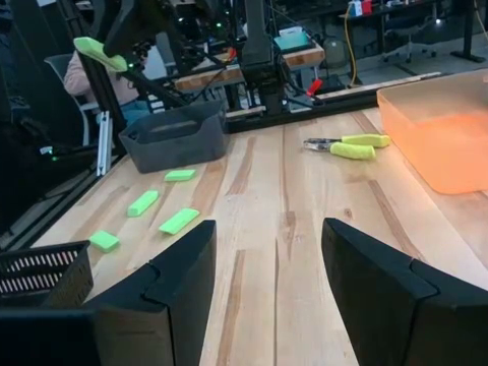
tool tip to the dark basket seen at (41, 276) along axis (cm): 21.1
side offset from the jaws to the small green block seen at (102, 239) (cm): left: 19.8
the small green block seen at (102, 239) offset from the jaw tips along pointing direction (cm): 28.3
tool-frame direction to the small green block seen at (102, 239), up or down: down
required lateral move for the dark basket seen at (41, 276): left
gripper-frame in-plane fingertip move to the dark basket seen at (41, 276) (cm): left: 23.8, down: 16.9
